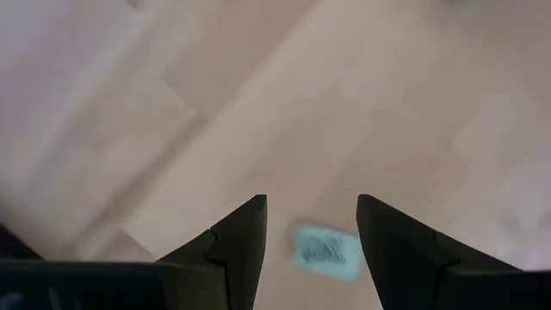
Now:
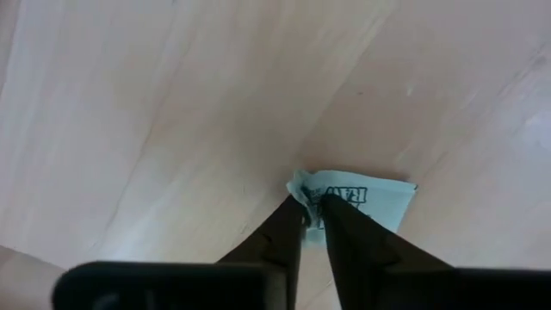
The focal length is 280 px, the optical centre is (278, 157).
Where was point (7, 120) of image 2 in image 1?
[175, 176]
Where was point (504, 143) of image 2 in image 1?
hidden
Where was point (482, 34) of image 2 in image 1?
[378, 177]
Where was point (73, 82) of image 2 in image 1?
[209, 166]
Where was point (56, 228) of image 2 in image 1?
[169, 232]
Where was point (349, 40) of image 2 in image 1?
[324, 171]
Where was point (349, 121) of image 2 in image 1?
[321, 204]
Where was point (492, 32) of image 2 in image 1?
[381, 177]
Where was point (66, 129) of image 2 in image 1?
[197, 185]
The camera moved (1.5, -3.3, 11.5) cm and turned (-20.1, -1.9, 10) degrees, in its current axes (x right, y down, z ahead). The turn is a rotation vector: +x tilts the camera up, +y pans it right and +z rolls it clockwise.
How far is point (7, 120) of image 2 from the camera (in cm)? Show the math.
Same point in image 1: (175, 176)
Lens distortion: small
With the camera's turn undone = (175, 176) rotated by (20.1, 1.9, -10) degrees = (179, 94)
Parallax in x = 179 − 7 = 172 px
Pixels from centre = 179 − 278 = -99 px
Depth = (focal length × move right − pixels from centre × move ahead) ÷ parallax = (280 × 1.5 − (-99) × 11.5) ÷ 172 = (420 − (-1138.5)) ÷ 172 = 1558.5 ÷ 172 = 9.1 cm
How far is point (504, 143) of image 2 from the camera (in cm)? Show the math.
Same point in image 1: hidden, so can't triangulate
Depth by eye ≈ 10.2 cm
